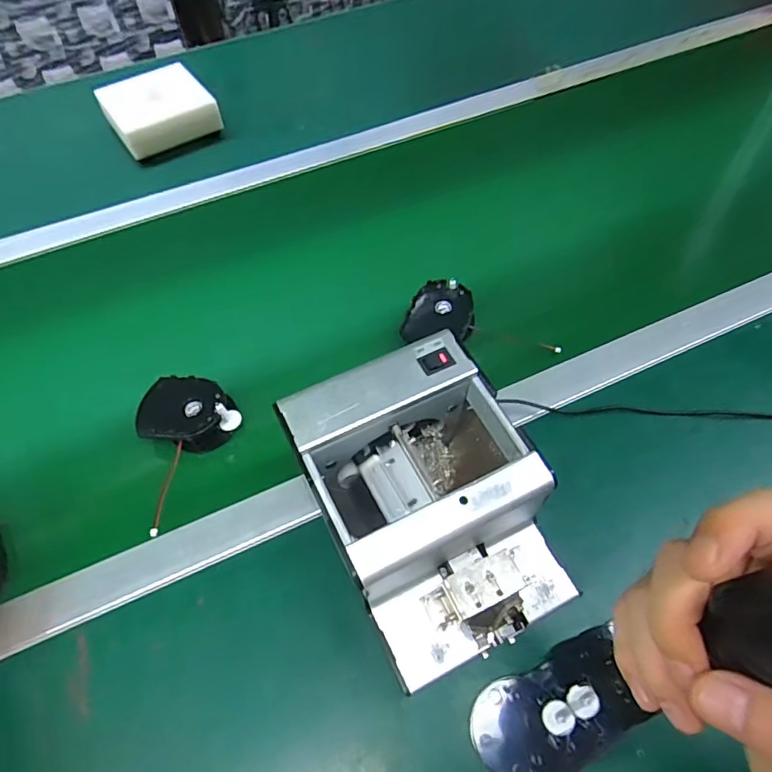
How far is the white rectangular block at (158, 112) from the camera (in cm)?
72.6
